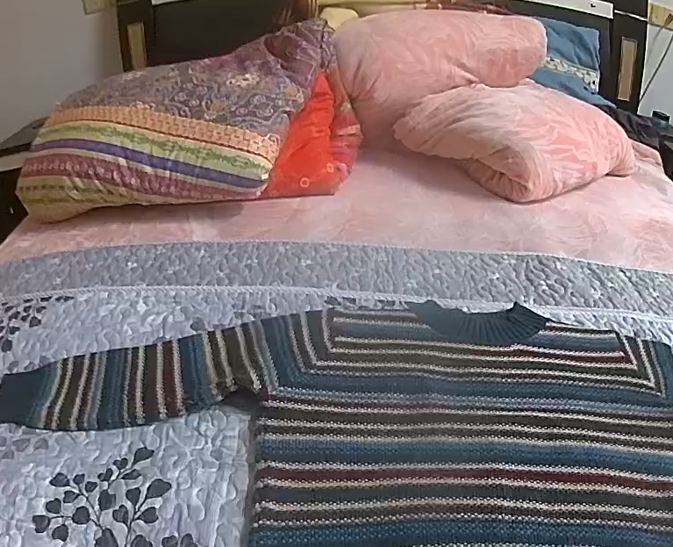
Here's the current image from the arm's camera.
Say which is more distant from the camera: the point at (566, 483) or the point at (175, 413).
the point at (175, 413)

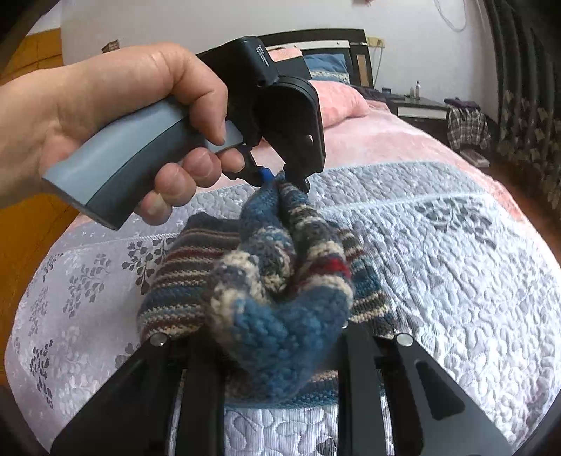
Say which is more distant from the camera: the point at (356, 347) or the point at (407, 227).
the point at (407, 227)

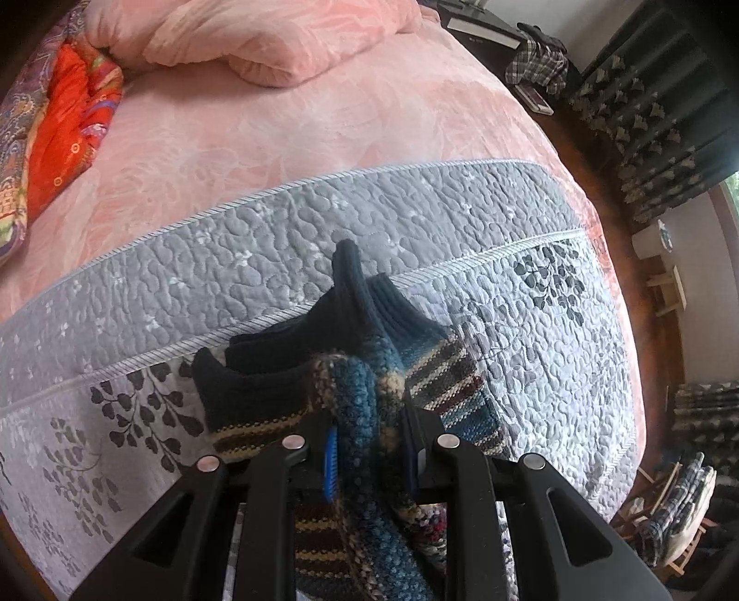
Say which is more distant from the camera: the point at (591, 216) or the point at (523, 106).
the point at (523, 106)

